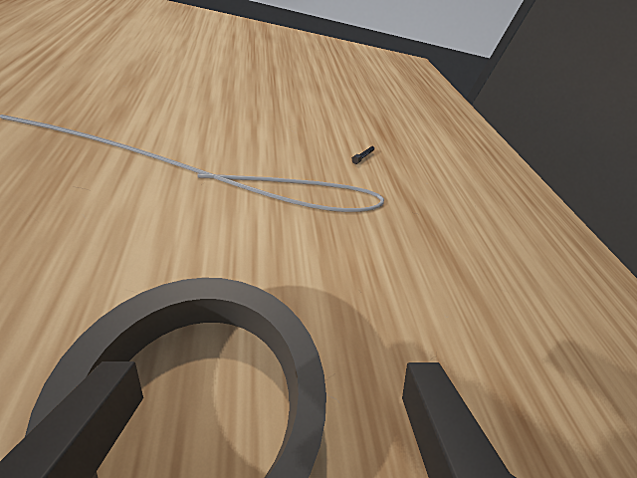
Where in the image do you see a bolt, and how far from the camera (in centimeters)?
(362, 155), 28.1 centimeters

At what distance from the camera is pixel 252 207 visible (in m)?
0.212

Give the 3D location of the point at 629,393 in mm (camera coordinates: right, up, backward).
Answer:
(187, -93, -181)

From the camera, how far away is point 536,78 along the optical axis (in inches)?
20.92

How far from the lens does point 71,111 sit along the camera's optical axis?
23.7 cm

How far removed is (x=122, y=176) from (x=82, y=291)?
3.52 inches

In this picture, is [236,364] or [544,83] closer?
[236,364]

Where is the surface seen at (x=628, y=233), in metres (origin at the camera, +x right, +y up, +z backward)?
(0.410, 0.007, -0.397)

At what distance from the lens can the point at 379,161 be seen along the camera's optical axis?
0.291 meters

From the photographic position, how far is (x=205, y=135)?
0.838 feet

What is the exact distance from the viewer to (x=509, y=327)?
0.194 metres

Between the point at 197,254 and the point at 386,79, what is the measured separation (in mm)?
410

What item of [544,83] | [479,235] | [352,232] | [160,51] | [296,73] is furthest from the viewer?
[544,83]

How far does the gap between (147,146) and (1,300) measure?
13.5 cm

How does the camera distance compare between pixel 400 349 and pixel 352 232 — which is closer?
pixel 400 349

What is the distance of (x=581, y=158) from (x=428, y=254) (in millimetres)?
417

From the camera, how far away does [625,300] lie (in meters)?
0.238

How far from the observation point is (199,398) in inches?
5.11
